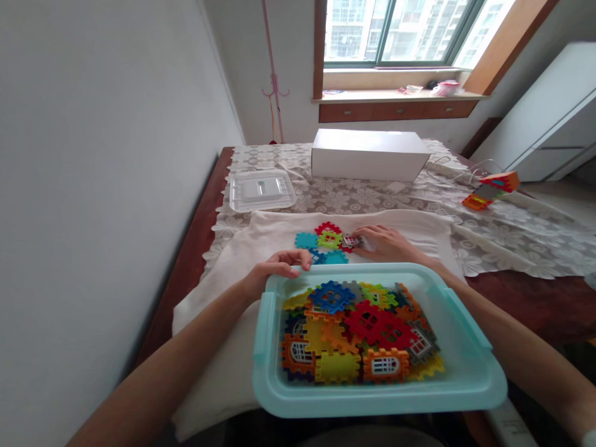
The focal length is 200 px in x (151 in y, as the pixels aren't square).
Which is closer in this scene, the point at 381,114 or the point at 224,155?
the point at 224,155

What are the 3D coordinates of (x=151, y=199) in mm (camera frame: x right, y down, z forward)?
(-321, -70, 453)

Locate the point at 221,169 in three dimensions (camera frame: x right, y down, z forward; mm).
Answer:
(-280, -266, 734)

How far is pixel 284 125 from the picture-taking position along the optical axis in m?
1.534

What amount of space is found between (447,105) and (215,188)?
2.385m

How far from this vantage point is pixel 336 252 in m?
0.433

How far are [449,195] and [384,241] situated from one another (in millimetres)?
399

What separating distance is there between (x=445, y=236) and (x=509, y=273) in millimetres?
146

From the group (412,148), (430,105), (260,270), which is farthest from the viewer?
(430,105)

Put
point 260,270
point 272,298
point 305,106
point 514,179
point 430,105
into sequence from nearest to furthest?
point 272,298 < point 260,270 < point 514,179 < point 305,106 < point 430,105

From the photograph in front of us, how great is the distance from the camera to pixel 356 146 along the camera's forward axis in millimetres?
573

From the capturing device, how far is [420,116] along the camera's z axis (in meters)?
1.818

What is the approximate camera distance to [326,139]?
24.31 inches

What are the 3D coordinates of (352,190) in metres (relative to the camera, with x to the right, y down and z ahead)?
(0.173, -0.138, 0.604)

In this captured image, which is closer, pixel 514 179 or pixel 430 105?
pixel 514 179

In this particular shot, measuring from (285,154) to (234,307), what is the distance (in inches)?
29.43

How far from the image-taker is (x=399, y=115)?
5.799ft

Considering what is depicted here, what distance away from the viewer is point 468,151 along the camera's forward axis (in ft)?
7.341

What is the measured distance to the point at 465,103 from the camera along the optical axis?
168.2cm

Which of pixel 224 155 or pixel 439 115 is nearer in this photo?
pixel 224 155

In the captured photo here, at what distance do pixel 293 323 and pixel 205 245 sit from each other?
11.72 inches

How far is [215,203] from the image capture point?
0.587 meters

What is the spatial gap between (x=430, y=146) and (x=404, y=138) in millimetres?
379
